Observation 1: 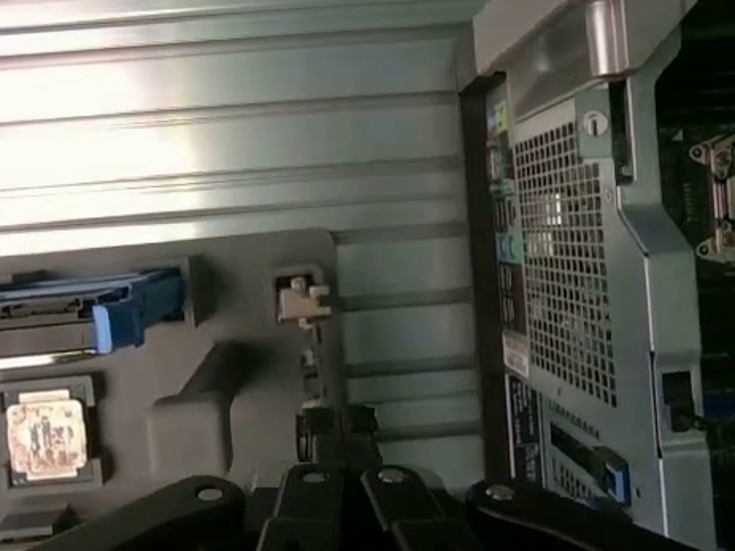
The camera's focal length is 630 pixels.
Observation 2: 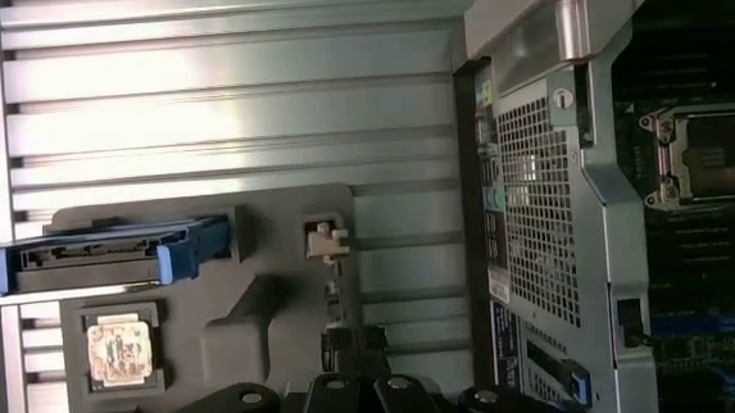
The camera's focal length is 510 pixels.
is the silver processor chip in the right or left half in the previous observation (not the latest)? Left
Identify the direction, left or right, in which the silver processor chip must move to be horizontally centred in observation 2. Right
